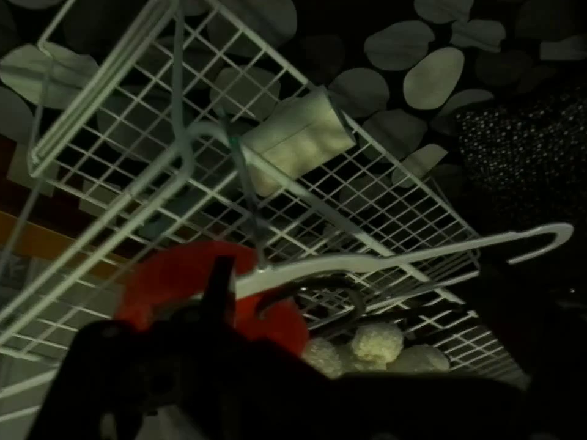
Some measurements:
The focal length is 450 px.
direct distance the spot at pixel 197,313–the spot at pixel 376,355 (cm) = 27.4
direct distance the spot at pixel 335,360–the spot at pixel 377,289 (cm) = 6.1
direct distance the spot at pixel 260,279–the spot at pixel 308,354 (cm) = 13.6
which farther the spot at pixel 113,415 or the spot at pixel 335,360 = spot at pixel 335,360
